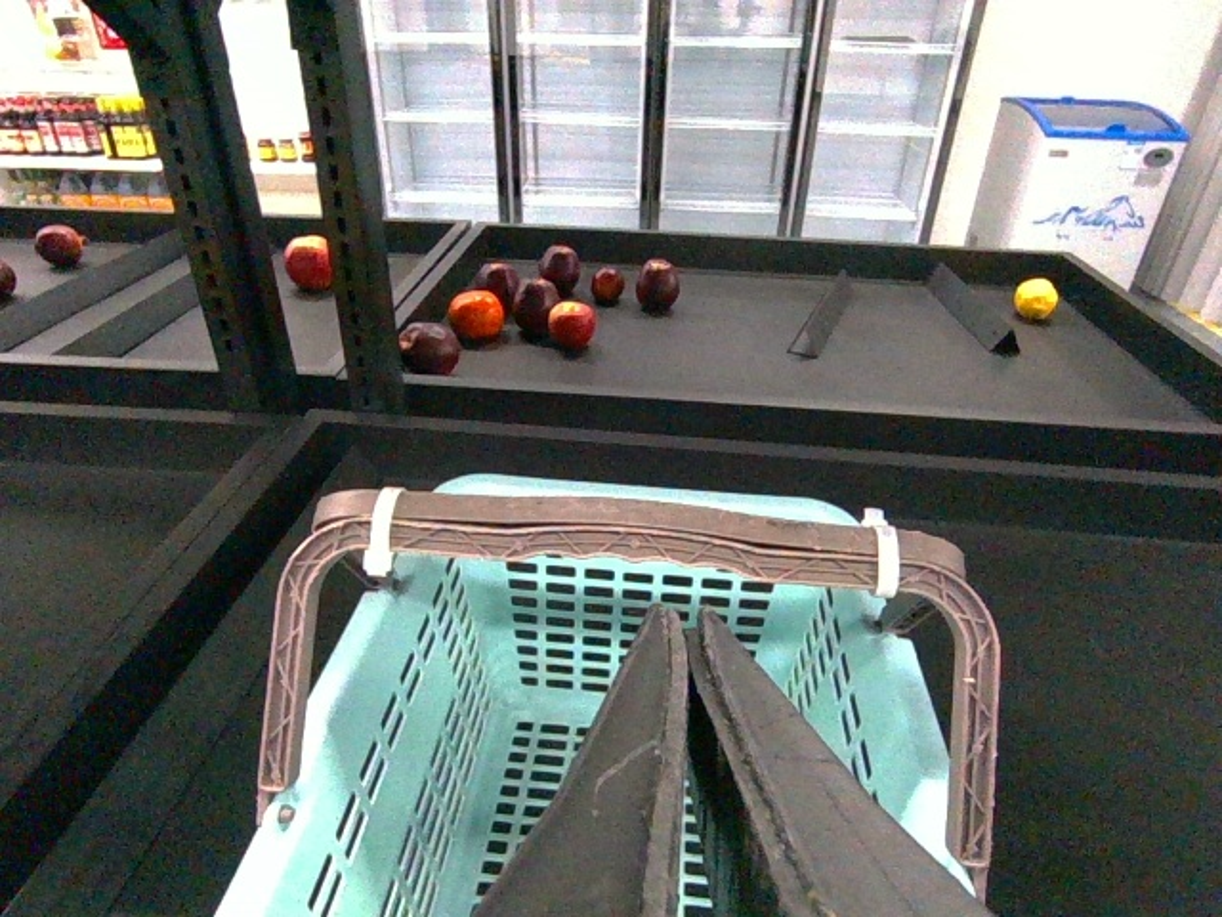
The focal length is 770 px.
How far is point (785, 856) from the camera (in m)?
0.061
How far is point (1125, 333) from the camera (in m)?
1.250
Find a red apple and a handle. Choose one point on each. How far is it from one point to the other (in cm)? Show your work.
Red apple: at (575, 319), depth ≈ 118.1 cm
Handle: at (766, 549), depth ≈ 29.6 cm
Difference in the image plane ≈ 28.4 cm
Depth difference = 118.1 - 29.6 = 88.5 cm
Total distance = sqrt(difference in the image plane^2 + depth difference^2) = sqrt(28.4^2 + 88.5^2) = 92.9 cm
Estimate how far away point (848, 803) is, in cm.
6.5
